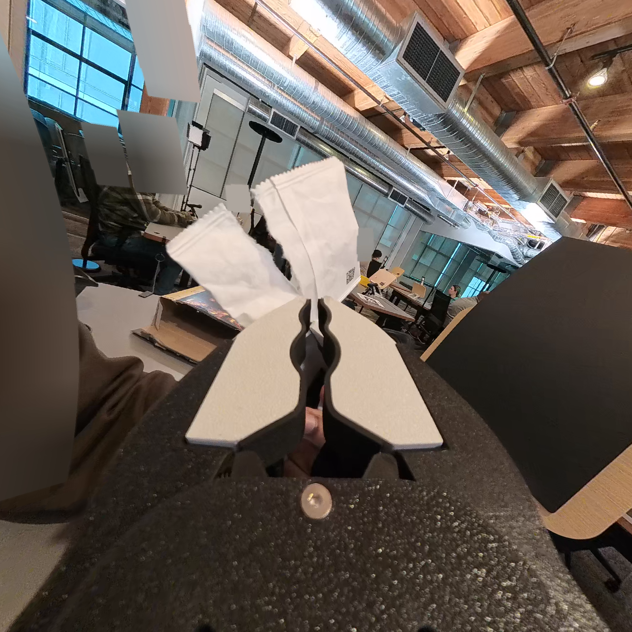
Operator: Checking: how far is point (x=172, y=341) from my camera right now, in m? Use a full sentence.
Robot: The distance from the camera to point (x=172, y=341) is 0.622 metres.
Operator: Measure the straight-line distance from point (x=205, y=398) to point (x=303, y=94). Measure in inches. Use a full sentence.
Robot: The distance separating point (x=205, y=398) and point (x=303, y=94) is roughly 206.9 inches.
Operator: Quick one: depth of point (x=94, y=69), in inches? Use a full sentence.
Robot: The z-distance from the camera to point (x=94, y=69) is 193.9 inches.
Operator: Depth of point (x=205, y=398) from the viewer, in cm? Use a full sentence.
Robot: Point (x=205, y=398) is at a depth of 7.4 centimetres.
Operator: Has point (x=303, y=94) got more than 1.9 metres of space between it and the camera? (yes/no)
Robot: yes
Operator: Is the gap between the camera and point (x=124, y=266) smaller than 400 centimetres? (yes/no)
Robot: yes
